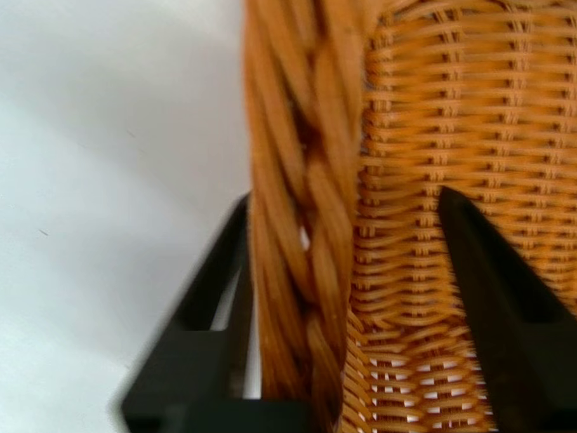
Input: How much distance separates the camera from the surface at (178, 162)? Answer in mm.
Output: 136 mm
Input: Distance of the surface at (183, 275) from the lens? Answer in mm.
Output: 151 mm
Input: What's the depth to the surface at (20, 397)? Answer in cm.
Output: 15.8 cm
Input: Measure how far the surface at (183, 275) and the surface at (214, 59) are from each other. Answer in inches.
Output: 3.0 in
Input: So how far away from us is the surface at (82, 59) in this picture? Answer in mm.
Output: 120 mm
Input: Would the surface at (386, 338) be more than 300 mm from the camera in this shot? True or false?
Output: false
